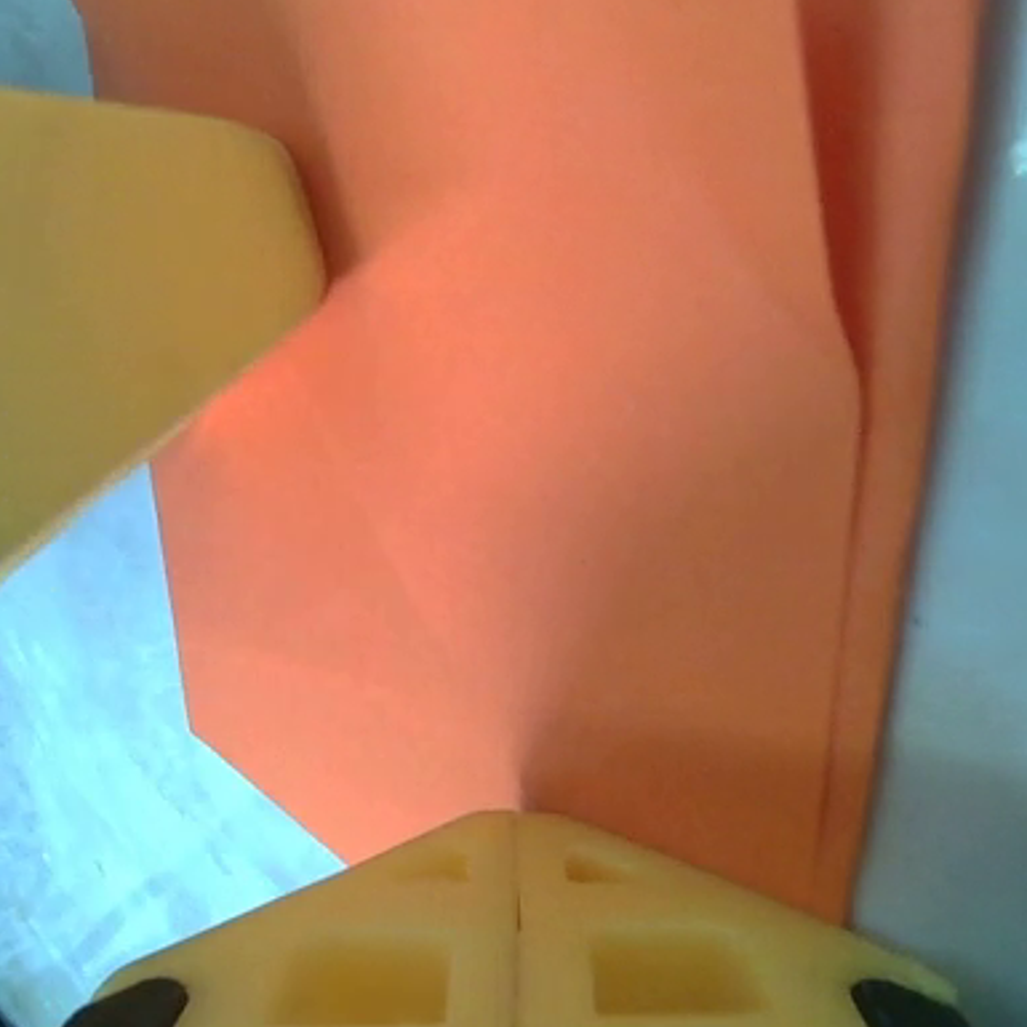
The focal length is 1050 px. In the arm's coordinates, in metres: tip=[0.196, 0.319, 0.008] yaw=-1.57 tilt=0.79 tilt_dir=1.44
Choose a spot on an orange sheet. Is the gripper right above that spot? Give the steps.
Orange sheet: at (548, 532)
Where the gripper would land: (532, 863)
Gap right in the picture ≈ 0.003 m
Gap up in the picture ≈ 0.034 m
Picture right, in the arm's axes = (cos(yaw), sin(yaw)) = (cos(-1.57), sin(-1.57)) = (0.001, -1.000)
Picture up, in the arm's axes = (-sin(yaw), cos(yaw)) = (1.000, 0.001)
Move = gap right × picture right + gap up × picture up = 0.003 × (0.001, -1.000) + 0.034 × (1.000, 0.001) = (0.034, -0.003) m
New position = tip + move = (0.196, 0.319) + (0.034, -0.003) = (0.230, 0.316) m
Distance to move = √(0.034² + (-0.003)²) = 0.034 m
Lined up (within 0.02 m)? 0.034 ≥ 0.02, so no
